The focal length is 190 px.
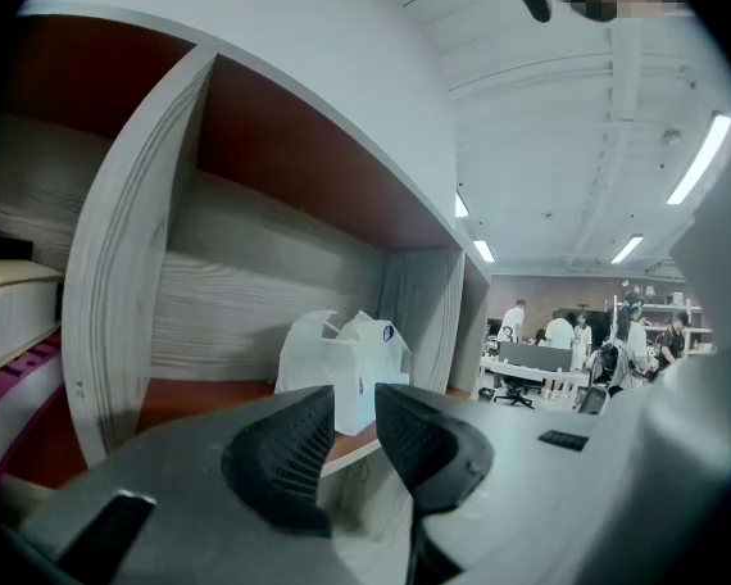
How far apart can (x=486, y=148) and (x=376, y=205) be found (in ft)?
7.658

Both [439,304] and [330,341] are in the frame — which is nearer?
[330,341]

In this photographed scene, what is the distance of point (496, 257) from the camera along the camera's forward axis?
405.8 cm

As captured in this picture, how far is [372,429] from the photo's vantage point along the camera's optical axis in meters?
0.151

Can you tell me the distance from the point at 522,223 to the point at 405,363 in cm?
374.0

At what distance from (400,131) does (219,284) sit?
0.480m

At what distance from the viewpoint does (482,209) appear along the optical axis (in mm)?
2620

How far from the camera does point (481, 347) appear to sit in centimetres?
43.0

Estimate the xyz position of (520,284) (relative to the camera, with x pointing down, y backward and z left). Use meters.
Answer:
(-0.169, -3.980, -3.719)

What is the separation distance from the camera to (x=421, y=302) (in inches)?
11.14

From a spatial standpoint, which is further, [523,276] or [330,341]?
[523,276]

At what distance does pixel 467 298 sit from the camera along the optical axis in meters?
0.472

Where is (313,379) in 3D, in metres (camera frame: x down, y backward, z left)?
(0.072, -0.150, 0.042)

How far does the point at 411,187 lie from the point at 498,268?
5.058 metres

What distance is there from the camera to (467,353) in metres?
0.449

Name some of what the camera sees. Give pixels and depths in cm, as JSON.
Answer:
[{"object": "pack", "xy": [339, 367], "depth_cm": 14.4}]

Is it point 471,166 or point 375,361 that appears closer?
point 375,361

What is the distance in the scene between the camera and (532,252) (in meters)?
3.370
